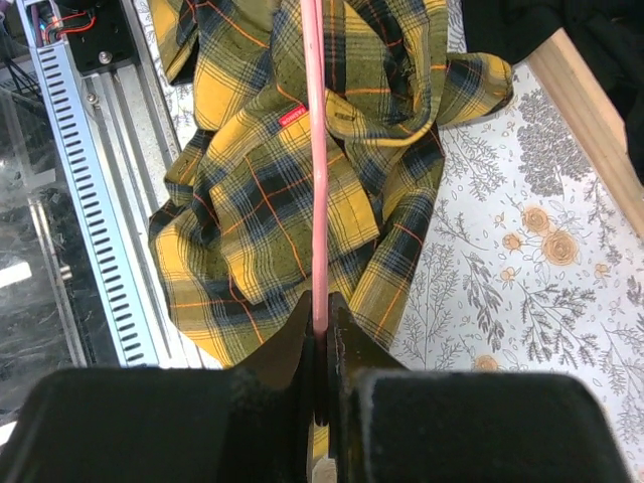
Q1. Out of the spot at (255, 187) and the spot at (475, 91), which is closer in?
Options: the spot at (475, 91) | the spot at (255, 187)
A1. the spot at (255, 187)

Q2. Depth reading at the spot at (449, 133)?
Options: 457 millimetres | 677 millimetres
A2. 457 millimetres

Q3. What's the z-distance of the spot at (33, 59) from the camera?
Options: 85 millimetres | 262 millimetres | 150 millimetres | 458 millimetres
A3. 458 millimetres

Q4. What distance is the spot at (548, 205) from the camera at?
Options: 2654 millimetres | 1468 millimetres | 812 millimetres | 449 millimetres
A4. 449 millimetres

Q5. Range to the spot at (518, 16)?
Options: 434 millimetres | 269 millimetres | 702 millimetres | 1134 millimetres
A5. 434 millimetres

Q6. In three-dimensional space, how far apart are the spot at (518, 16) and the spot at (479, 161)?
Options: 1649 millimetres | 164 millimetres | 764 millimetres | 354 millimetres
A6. 164 millimetres

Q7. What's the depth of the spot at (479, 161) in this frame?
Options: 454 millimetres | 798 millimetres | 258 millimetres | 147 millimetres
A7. 454 millimetres

